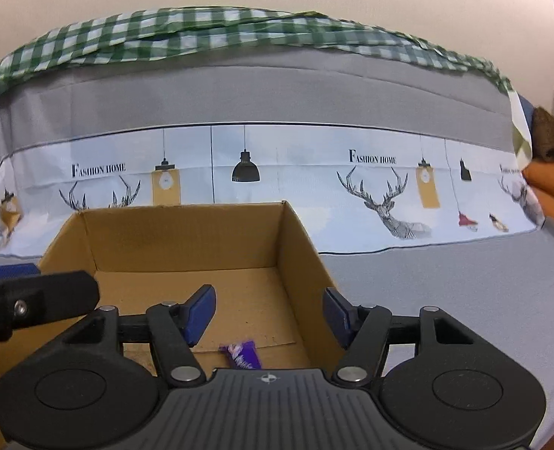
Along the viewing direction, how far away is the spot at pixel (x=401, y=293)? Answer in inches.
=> Somewhere near 16.0 inches.
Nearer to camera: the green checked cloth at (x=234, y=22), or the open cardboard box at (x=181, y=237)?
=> It looks like the open cardboard box is nearer.
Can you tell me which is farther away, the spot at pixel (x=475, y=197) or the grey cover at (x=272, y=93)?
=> The spot at pixel (x=475, y=197), it's more distant.
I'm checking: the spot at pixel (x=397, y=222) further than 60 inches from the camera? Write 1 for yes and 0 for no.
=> 0
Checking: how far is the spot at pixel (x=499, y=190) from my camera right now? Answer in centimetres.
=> It's 71.7 centimetres away.
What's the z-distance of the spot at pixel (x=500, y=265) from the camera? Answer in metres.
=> Around 0.472 metres.
